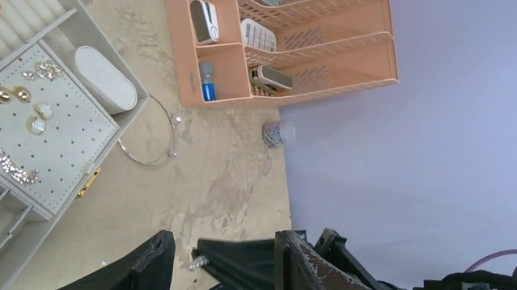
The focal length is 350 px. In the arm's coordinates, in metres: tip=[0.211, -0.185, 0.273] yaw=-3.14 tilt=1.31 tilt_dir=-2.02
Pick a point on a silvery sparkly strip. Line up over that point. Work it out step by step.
Silvery sparkly strip: pixel (23, 177)
Where the gripper would land: (4, 243)
Gap right in the image ≈ 0.003 m
Gap up in the image ≈ 0.048 m
Image right, in the arm's axes = (cos(yaw), sin(yaw)) = (cos(-3.14), sin(-3.14)) = (-1.000, -0.002)
Image up, in the arm's axes = (-sin(yaw), cos(yaw)) = (0.002, -1.000)
Move = gap right × image right + gap up × image up = 0.003 × (-1.000, -0.002) + 0.048 × (0.002, -1.000) = (-0.003, -0.048) m
Goal = tip + move = (0.211, -0.185) + (-0.003, -0.048) = (0.208, -0.233) m
Distance to move = √((-0.003)² + (-0.048)²) = 0.048 m
Already lined up (within 0.02 m)? 0.048 ≥ 0.02, so no
